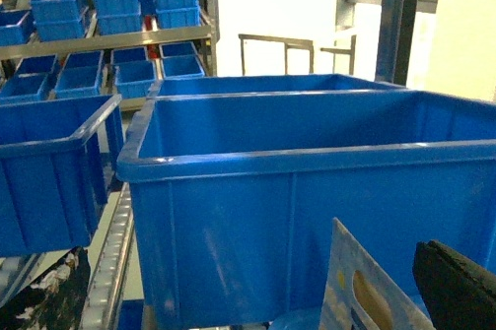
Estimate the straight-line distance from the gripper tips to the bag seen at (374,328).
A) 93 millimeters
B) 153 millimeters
B
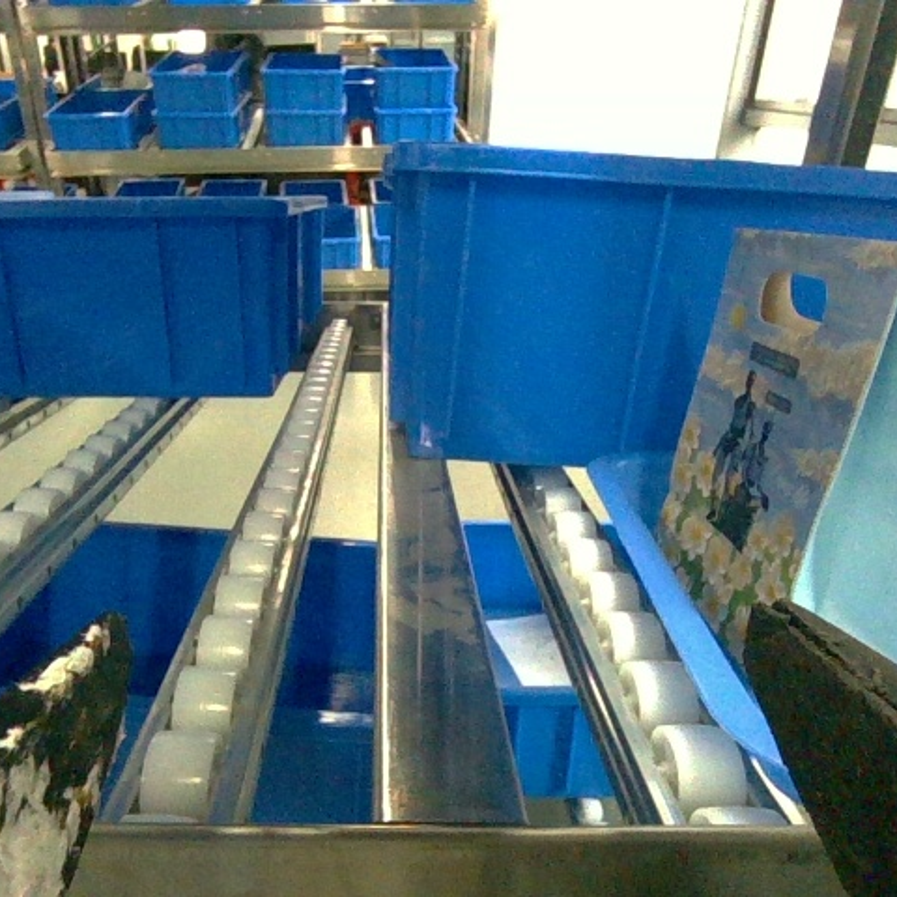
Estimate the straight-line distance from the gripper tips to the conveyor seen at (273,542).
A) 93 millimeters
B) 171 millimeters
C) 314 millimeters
C
